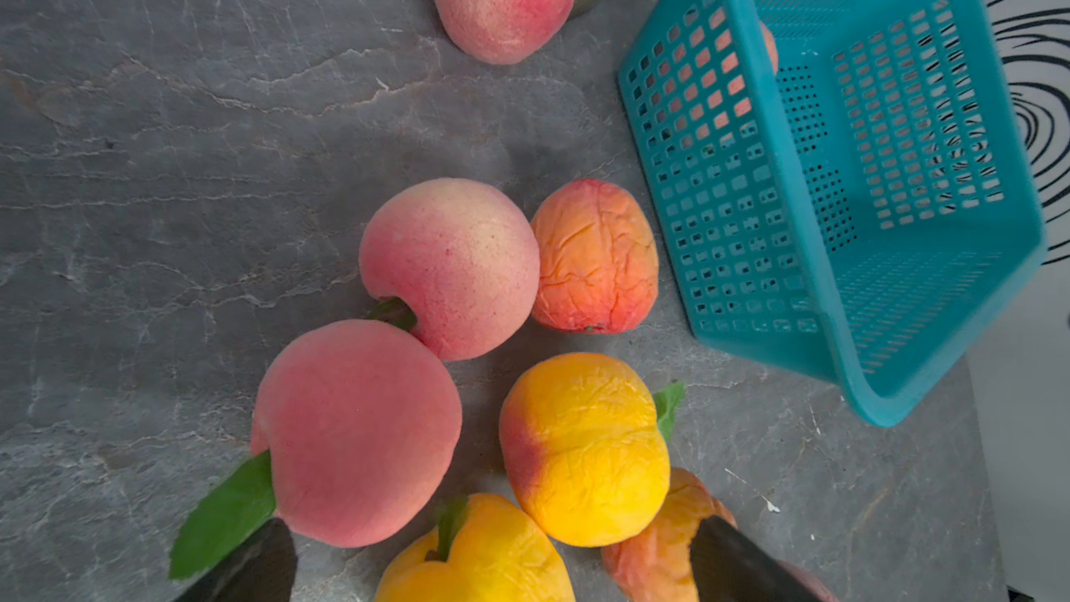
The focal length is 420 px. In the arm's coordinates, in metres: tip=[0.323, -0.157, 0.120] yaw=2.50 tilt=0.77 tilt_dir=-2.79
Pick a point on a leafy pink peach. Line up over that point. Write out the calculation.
Leafy pink peach: pixel (356, 431)
Going straight down, the gripper lands at: (424, 485)
Gap right in the picture: about -0.023 m
Gap up in the picture: about 0.018 m
Picture right, in the arm's axes = (cos(yaw), sin(yaw)) = (cos(2.50), sin(2.50)) = (-0.801, 0.598)
Picture up, in the arm's axes = (-sin(yaw), cos(yaw)) = (-0.598, -0.801)
Move = gap right * picture right + gap up * picture up = -0.023 * (-0.801, 0.598) + 0.018 * (-0.598, -0.801) = (0.008, -0.028) m
Goal = tip + move = (0.323, -0.157) + (0.008, -0.028) = (0.331, -0.185) m
Length of the move = sqrt(0.008^2 + (-0.028)^2) = 0.029 m
Lined up already (within 0.02 m)? 0.029 >= 0.02, so no
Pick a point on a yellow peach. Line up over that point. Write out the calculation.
Yellow peach: pixel (474, 588)
Going straight down, the gripper lands at: (424, 485)
Gap right in the picture: about 0.019 m
Gap up in the picture: about -0.034 m
Picture right, in the arm's axes = (cos(yaw), sin(yaw)) = (cos(2.50), sin(2.50)) = (-0.801, 0.598)
Picture up, in the arm's axes = (-sin(yaw), cos(yaw)) = (-0.598, -0.801)
Move = gap right * picture right + gap up * picture up = 0.019 * (-0.801, 0.598) + (-0.034) * (-0.598, -0.801) = (0.005, 0.039) m
Goal = tip + move = (0.323, -0.157) + (0.005, 0.039) = (0.328, -0.118) m
Length of the move = sqrt(0.005^2 + 0.039^2) = 0.039 m
Lined up already (within 0.02 m)? 0.039 >= 0.02, so no
